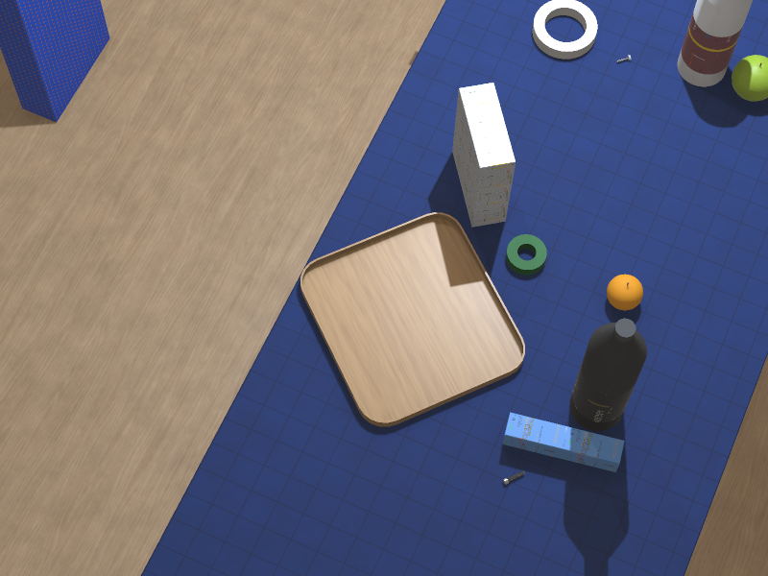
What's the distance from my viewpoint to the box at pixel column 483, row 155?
2.52 metres
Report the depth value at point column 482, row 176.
2.54 metres
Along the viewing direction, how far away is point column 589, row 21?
2.85 metres
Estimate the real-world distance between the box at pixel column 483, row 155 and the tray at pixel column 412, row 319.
0.30 metres
